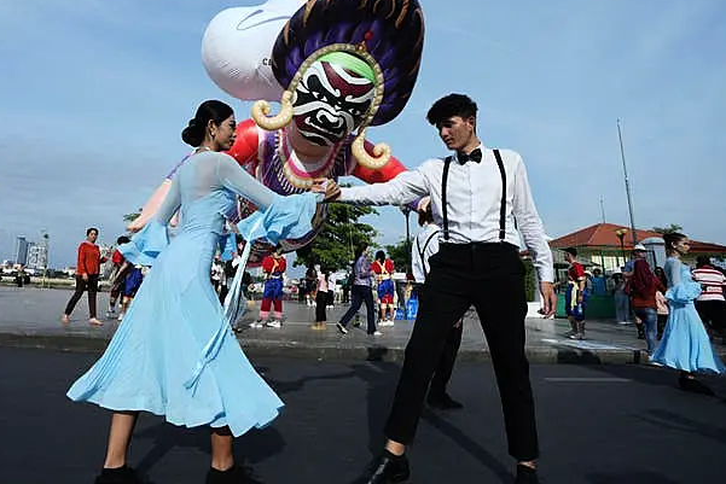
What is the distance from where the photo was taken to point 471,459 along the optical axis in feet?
9.42

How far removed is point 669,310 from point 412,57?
4582 mm

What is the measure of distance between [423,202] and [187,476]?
2.09 m

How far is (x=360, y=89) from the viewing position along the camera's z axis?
7.15 meters

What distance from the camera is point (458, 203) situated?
2.66 m

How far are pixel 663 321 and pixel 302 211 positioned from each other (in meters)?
9.86

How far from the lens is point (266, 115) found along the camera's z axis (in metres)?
7.42

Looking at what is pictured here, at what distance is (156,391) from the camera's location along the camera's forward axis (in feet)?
7.00

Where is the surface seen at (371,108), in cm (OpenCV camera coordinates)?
(12, -195, 754)

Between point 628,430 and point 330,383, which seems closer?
point 628,430

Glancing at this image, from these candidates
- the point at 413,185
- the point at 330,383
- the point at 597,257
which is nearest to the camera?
the point at 413,185

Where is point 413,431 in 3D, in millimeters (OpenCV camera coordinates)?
(244, 916, 2512)

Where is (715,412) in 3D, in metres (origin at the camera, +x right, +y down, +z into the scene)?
(2.91, 1.40, 4.33)

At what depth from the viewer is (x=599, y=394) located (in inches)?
197

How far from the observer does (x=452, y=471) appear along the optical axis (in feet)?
8.72

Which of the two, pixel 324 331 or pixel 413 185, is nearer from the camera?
pixel 413 185

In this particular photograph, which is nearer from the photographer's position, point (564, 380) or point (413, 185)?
point (413, 185)

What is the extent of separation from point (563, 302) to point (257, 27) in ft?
46.8

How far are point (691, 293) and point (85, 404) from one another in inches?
231

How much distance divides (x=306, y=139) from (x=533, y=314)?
12.2 m

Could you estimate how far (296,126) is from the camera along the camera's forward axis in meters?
7.52

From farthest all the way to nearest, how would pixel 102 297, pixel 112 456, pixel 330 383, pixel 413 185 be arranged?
pixel 102 297, pixel 330 383, pixel 413 185, pixel 112 456

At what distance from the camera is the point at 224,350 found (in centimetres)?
220
